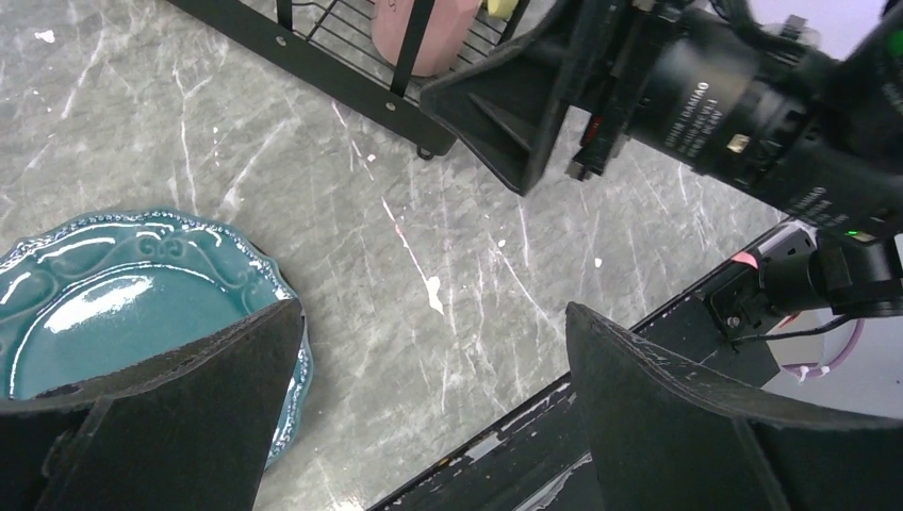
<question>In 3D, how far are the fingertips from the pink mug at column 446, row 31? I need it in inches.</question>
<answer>Approximately 11.7 inches.</answer>
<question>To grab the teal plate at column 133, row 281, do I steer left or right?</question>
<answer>I'd say left.</answer>
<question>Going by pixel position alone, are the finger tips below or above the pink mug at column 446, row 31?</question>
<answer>In the picture, the finger tips are below the pink mug at column 446, row 31.</answer>
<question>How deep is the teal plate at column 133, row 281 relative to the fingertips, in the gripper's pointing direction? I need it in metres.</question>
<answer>About 0.096 metres, forward only.</answer>
